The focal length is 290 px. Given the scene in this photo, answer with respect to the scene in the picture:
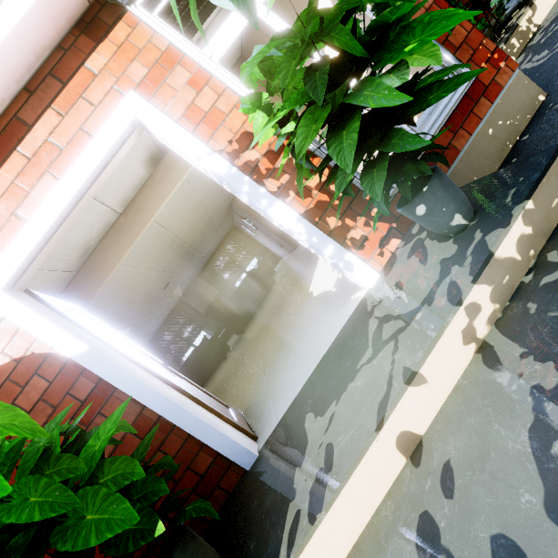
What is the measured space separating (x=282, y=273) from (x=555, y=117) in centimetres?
727

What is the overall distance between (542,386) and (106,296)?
617 cm

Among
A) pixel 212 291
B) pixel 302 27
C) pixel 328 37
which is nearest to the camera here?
pixel 328 37

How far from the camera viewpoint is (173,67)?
6.96 feet

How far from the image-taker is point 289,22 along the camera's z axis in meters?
3.33

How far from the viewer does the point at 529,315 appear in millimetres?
1192

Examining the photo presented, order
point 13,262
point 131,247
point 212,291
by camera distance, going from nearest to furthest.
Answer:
1. point 13,262
2. point 131,247
3. point 212,291

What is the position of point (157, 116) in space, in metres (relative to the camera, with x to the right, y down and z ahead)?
(-0.87, -1.15, 2.07)

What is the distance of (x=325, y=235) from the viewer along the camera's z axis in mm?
2202

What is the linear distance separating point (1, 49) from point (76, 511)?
8.28 feet

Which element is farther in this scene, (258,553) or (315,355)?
(315,355)

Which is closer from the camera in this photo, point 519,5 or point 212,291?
point 519,5

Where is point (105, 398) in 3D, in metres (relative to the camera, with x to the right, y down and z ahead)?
(-1.23, 0.84, 2.03)

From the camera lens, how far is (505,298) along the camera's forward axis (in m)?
1.32

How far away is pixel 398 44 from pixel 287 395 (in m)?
2.26

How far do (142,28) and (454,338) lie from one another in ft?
9.26

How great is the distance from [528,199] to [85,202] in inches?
106

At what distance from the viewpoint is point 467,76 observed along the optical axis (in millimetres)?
1129

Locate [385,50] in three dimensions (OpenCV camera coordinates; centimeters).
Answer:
(42, -90, 116)

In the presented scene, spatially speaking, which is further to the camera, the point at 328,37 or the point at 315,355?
the point at 315,355

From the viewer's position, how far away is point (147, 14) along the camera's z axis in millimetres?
2084

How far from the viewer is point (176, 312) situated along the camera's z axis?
44.6ft

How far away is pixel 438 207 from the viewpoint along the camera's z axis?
155 cm
